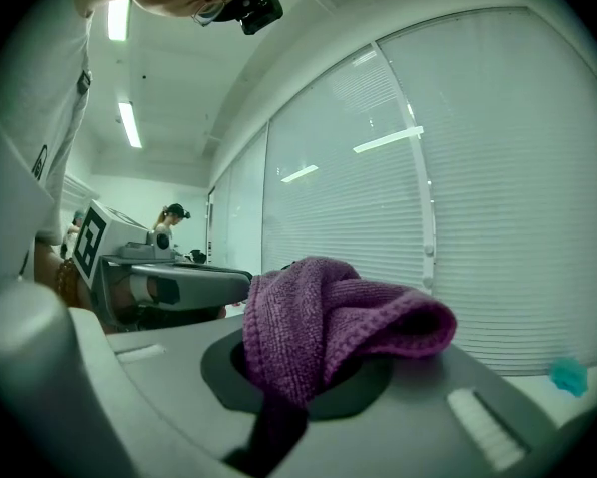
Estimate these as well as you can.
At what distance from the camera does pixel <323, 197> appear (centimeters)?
79.4
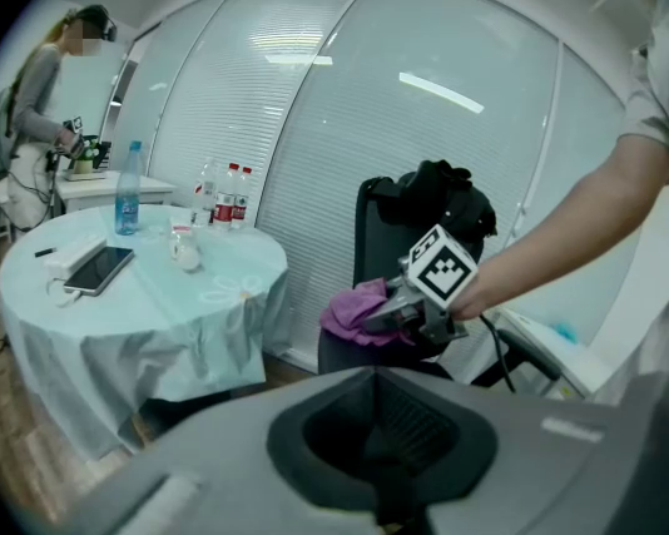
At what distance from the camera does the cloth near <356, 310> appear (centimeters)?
27.0
